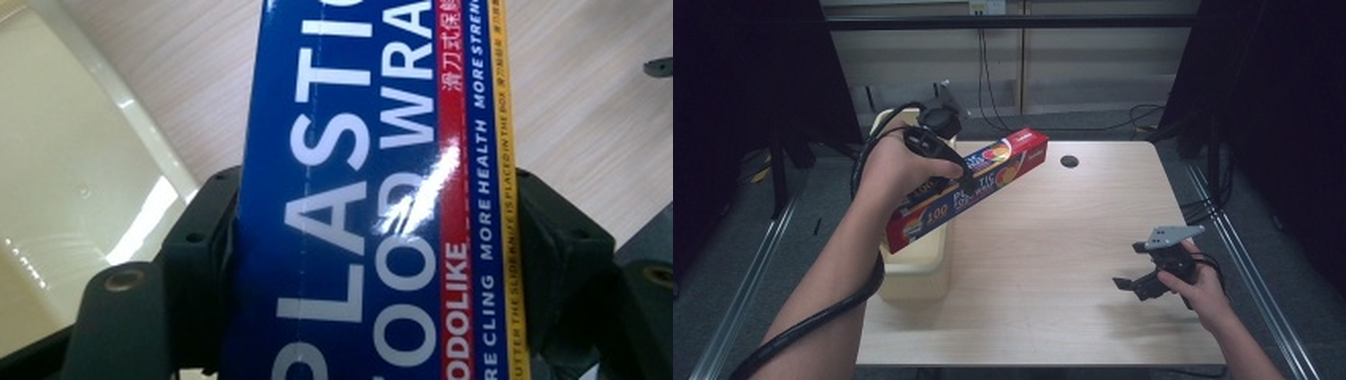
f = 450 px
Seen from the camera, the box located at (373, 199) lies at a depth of 0.09 m.
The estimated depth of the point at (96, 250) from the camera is 0.33 m.
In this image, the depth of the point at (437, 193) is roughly 0.09 m.
